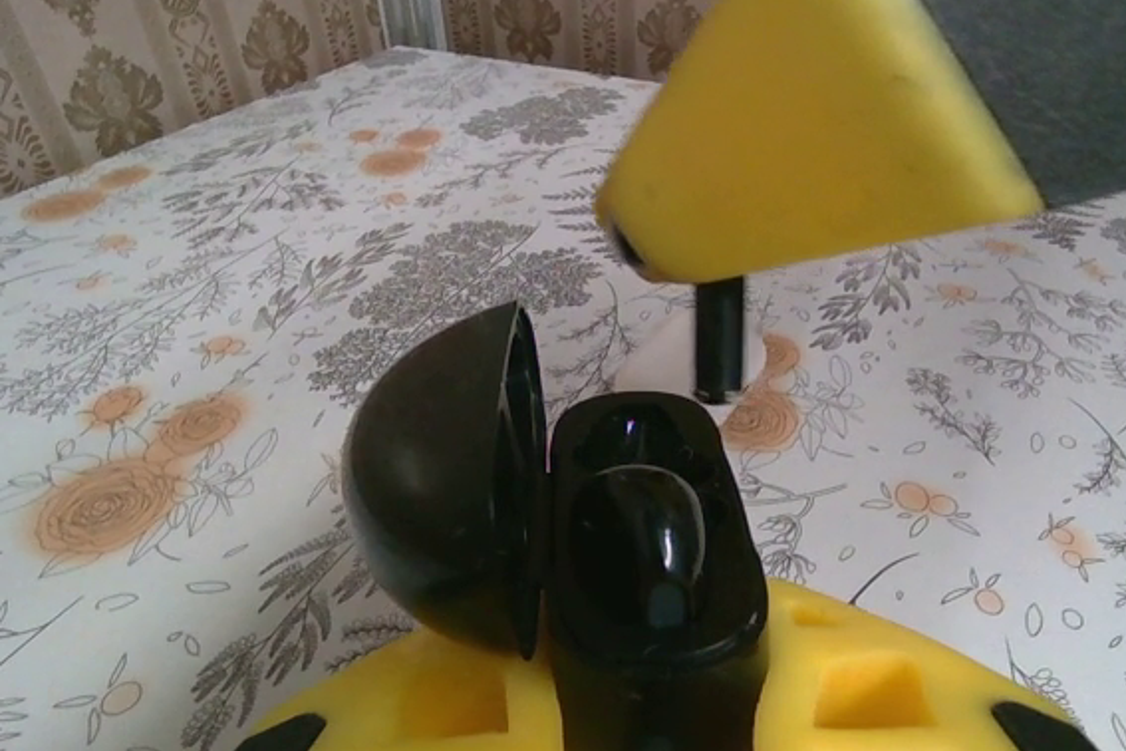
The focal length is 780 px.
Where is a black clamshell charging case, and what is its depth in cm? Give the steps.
Location: (598, 545)
Endpoints: (399, 362), (755, 700)
Span in pixels = √((755 - 399)² + (700 - 362)²) = 491 px
True span ≈ 4.7 cm
Depth = focal length × true span / span in pixels = 780 × 4.7 / 491 = 7.5 cm
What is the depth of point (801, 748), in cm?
6.1
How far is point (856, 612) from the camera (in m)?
0.082
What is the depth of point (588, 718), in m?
0.069
